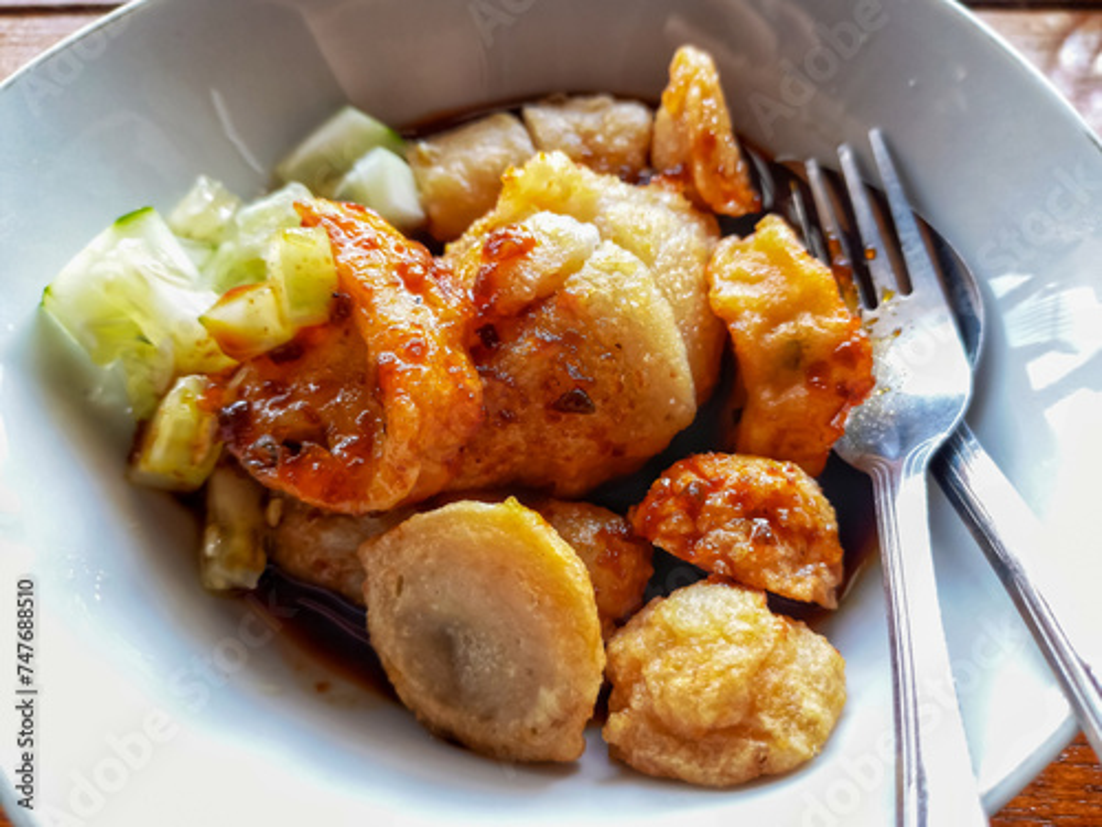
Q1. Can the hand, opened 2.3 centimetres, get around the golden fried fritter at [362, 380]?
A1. No.

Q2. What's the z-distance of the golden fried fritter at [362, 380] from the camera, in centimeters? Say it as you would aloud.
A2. Twenty-eight centimetres.

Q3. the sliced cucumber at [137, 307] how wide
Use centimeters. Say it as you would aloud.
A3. Three centimetres.

